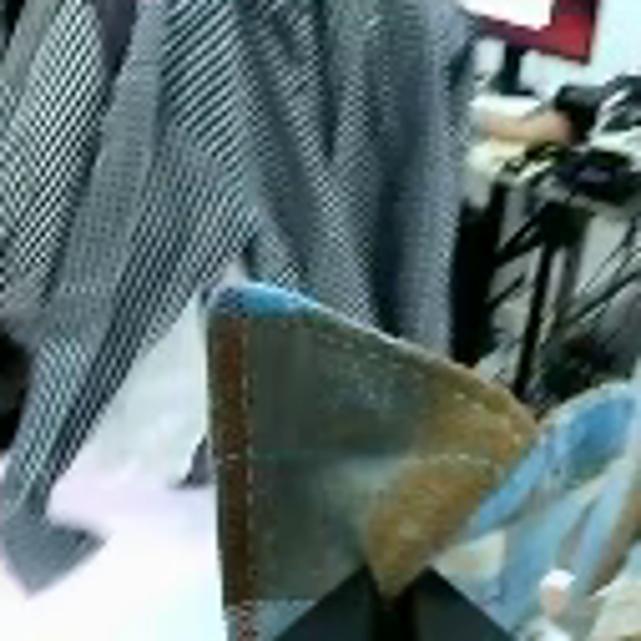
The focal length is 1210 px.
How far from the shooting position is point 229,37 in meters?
1.163

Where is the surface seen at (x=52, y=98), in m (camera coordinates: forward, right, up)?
(1.171, -0.251, 0.208)

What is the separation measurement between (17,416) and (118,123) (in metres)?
0.355

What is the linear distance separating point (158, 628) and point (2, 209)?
17.91 inches

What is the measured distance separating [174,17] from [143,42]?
0.038 m

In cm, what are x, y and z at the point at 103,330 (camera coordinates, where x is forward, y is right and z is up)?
(125.0, -22.1, -1.1)

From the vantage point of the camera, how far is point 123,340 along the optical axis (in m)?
1.269

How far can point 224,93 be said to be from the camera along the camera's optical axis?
118.2 cm

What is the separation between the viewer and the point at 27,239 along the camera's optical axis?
1.230 metres

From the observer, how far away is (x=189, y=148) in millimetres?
1203

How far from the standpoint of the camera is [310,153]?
1240 millimetres

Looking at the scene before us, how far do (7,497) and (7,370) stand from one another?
171mm

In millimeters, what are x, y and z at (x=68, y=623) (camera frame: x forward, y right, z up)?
(1025, -216, -259)

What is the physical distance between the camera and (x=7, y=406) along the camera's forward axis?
1.317 m

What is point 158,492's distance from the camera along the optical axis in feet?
4.020

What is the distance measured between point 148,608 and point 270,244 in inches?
15.70

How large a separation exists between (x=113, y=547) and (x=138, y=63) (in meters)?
0.452

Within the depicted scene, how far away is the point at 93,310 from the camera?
1244 mm
